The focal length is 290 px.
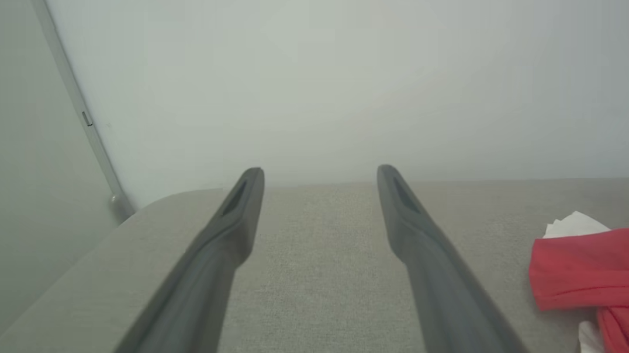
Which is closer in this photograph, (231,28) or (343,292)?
(343,292)

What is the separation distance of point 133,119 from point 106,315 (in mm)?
526

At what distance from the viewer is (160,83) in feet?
2.108

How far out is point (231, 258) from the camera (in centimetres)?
8.3

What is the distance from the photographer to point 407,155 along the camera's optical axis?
0.637m

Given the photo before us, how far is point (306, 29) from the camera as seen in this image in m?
0.547

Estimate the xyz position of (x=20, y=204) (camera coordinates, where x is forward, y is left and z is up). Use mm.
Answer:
(559, 559, -54)

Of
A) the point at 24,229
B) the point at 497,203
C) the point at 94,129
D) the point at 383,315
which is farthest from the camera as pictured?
the point at 94,129

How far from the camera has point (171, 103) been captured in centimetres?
66.2

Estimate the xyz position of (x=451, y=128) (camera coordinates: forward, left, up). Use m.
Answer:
(0.595, -0.298, 0.105)

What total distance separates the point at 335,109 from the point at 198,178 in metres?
0.395

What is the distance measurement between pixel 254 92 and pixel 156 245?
0.362 meters

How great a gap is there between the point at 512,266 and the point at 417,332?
13.4cm

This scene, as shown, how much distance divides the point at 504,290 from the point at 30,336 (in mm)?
470

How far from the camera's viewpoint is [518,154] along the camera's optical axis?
60.0cm

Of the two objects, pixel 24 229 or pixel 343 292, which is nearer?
pixel 343 292

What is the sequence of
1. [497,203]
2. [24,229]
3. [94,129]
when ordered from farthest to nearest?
[94,129] → [24,229] → [497,203]

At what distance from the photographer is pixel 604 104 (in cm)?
52.5

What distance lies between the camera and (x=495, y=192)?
0.421 m

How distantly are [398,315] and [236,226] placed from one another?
0.230 metres

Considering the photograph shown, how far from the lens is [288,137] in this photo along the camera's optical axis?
2.166ft

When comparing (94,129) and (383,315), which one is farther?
(94,129)

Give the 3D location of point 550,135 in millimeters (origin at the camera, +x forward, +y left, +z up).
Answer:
(571, -512, 87)
